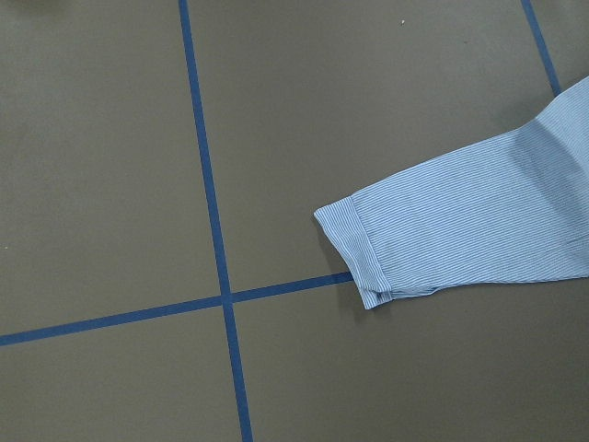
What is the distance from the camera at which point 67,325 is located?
428mm

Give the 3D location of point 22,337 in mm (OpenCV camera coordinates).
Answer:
(-272, 114, 425)

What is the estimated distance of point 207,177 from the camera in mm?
459

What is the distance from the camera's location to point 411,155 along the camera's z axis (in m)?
0.465

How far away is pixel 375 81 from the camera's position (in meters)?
0.482

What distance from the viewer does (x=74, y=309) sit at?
431mm

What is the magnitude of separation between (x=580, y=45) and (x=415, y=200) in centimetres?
27.4

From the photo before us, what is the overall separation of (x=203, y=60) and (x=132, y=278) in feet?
0.835

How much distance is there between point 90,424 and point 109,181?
24.3 centimetres

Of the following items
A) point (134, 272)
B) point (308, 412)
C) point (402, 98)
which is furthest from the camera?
point (402, 98)

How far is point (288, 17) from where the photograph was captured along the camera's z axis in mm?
498

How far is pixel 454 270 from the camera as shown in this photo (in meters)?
0.437

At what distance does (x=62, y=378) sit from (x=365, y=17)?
506 mm

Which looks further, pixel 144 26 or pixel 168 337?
pixel 144 26

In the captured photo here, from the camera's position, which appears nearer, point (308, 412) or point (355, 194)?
point (308, 412)

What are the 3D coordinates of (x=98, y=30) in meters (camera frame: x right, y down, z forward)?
(-0.228, -0.223, 0.494)

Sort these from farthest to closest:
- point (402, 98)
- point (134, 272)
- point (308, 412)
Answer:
point (402, 98), point (134, 272), point (308, 412)

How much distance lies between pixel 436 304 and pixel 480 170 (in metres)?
0.152

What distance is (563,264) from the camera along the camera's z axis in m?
0.439

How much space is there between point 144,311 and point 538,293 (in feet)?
1.314

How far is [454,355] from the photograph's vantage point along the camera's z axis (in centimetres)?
42.3

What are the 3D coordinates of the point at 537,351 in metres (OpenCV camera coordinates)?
(0.241, 0.127, 0.423)
